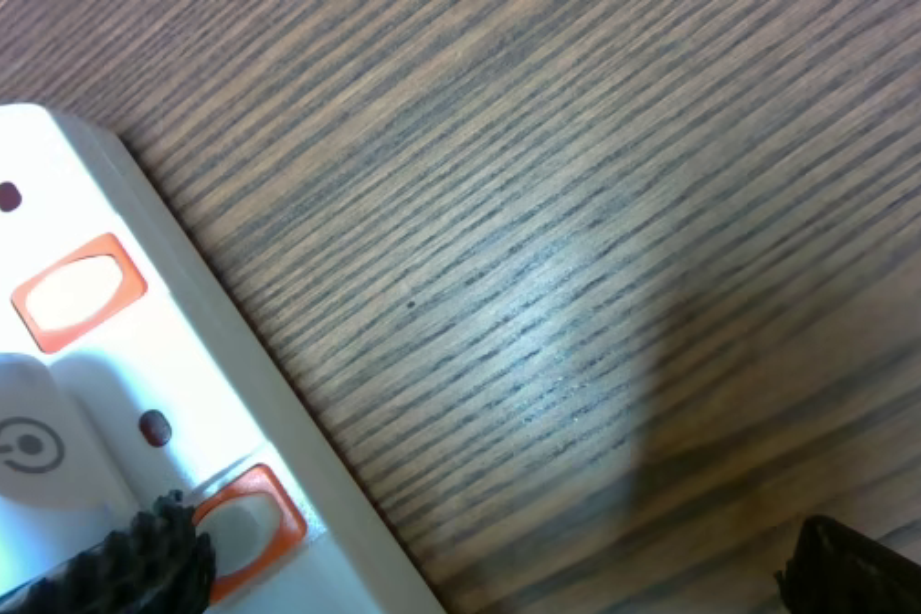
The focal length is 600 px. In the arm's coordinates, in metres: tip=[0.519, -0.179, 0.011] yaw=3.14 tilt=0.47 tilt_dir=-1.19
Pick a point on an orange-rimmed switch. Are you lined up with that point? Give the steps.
Orange-rimmed switch: pixel (243, 521)
Where the gripper would land: (526, 509)
Gap right in the image ≈ -0.047 m
Gap up in the image ≈ 0.000 m
Image right, in the arm's axes = (cos(yaw), sin(yaw)) = (cos(3.14), sin(3.14)) = (-1.000, 0.002)
Image up, in the arm's axes = (-sin(yaw), cos(yaw)) = (-0.002, -1.000)
Move = gap right · image right + gap up · image up = -0.047 · (-1.000, 0.002) + 0.000 · (-0.002, -1.000) = (0.047, 0.000) m
Goal = tip + move = (0.519, -0.179) + (0.047, 0.000) = (0.566, -0.179) m
Length of the move = √(0.047² + 0.000²) = 0.047 m
Lined up (within 0.02 m)? 0.047 ≥ 0.02, so no
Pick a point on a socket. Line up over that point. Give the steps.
Socket: pixel (150, 421)
Where the gripper would land: (526, 509)
Gap right in the image ≈ -0.066 m
Gap up in the image ≈ 0.017 m
Image right, in the arm's axes = (cos(yaw), sin(yaw)) = (cos(3.14), sin(3.14)) = (-1.000, 0.002)
Image up, in the arm's axes = (-sin(yaw), cos(yaw)) = (-0.002, -1.000)
Move = gap right · image right + gap up · image up = -0.066 · (-1.000, 0.002) + 0.017 · (-0.002, -1.000) = (0.066, -0.017) m
Goal = tip + move = (0.519, -0.179) + (0.066, -0.017) = (0.585, -0.196) m
Length of the move = √(0.066² + (-0.017)²) = 0.068 m
Already lined up (within 0.02 m)? 0.068 ≥ 0.02, so no
